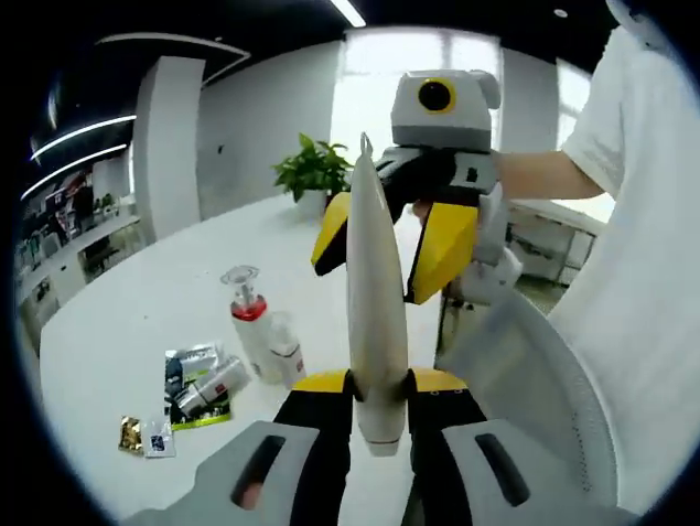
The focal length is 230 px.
the spot at pixel column 449, row 385 observed depth: 81 millimeters
viewer distance to the red collar located at column 250, row 311: 237 millimeters
the spot at pixel column 439, row 148 distance to camera: 152 millimeters
the spot at pixel column 204, row 188 behind the spot at pixel column 551, row 247 (depth): 1239 millimeters
how much farther the spot at pixel column 315, row 100 is than the spot at pixel column 361, row 272: 1980 millimeters
range to the spot at pixel column 304, row 427: 62 millimeters
